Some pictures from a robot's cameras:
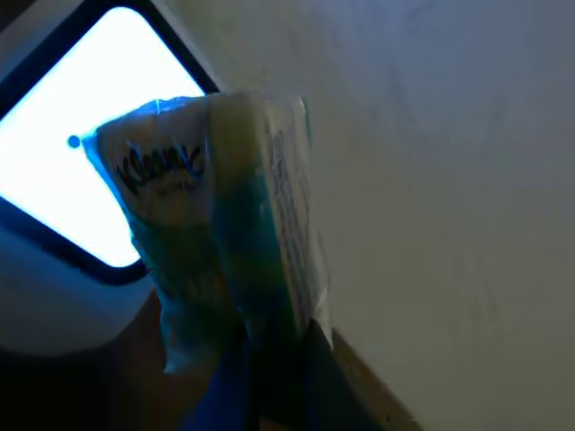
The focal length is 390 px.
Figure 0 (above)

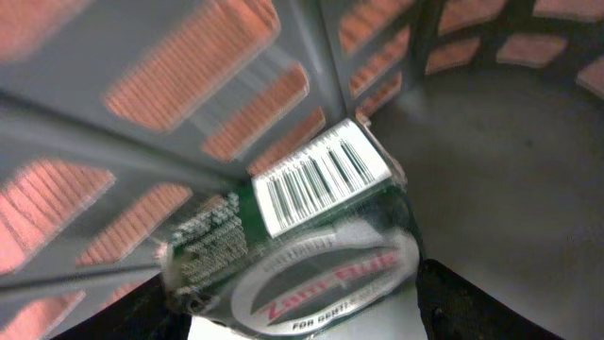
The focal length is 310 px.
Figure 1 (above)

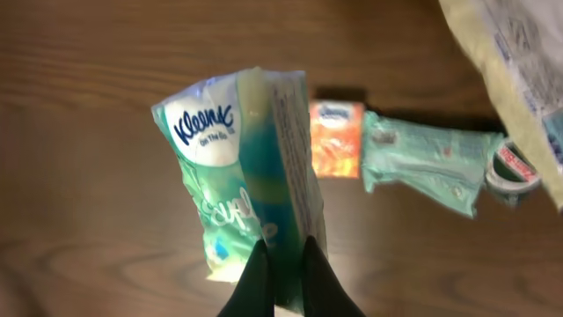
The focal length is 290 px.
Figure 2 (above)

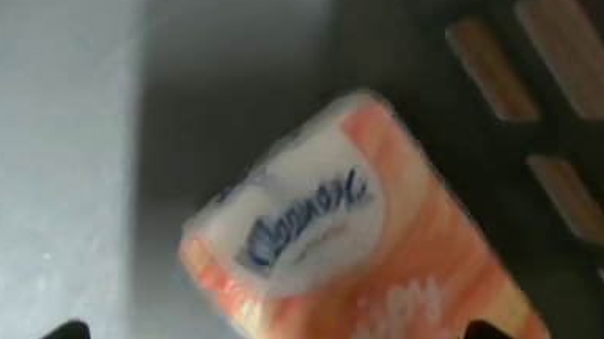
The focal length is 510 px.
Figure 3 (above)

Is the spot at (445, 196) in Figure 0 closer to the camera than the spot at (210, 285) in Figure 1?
no

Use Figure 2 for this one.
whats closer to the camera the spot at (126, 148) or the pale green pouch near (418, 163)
the pale green pouch near (418, 163)

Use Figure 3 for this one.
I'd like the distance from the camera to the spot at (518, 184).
12.6 cm

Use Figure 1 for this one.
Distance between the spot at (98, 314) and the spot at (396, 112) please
11.1 cm

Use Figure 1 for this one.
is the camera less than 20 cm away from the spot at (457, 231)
yes

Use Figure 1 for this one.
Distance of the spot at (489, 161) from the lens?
11.9 cm

